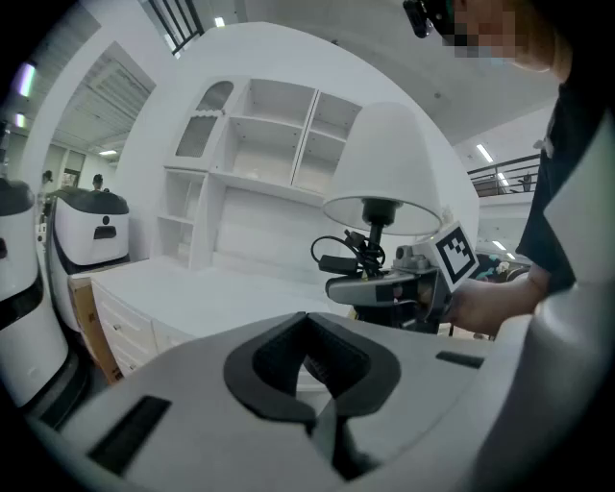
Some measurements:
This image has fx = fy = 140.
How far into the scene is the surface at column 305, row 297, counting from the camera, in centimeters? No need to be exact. Close to 72 centimeters.
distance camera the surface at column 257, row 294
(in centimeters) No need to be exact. About 62 centimeters from the camera.
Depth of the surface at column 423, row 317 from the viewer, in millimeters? I'd say 137 millimeters.
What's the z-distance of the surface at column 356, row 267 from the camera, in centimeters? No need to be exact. Roughly 20 centimeters from the viewpoint.
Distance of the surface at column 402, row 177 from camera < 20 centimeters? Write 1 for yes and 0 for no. 1
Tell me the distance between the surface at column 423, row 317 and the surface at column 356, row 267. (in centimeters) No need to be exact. I get 11 centimeters.
